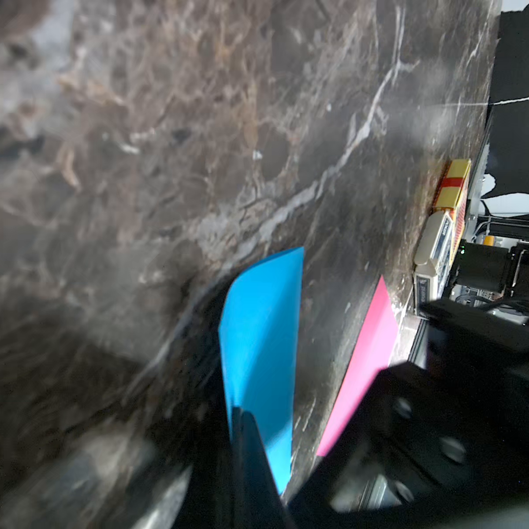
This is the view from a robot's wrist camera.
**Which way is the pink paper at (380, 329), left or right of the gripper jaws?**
The answer is right.

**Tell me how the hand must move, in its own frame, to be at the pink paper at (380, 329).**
Shift 115 mm right, 66 mm down and 123 mm forward.

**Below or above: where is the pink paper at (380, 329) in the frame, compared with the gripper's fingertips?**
The pink paper at (380, 329) appears above the gripper's fingertips in the frame.

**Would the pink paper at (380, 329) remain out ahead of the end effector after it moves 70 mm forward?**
Yes

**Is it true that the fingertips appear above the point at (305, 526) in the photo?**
Yes.

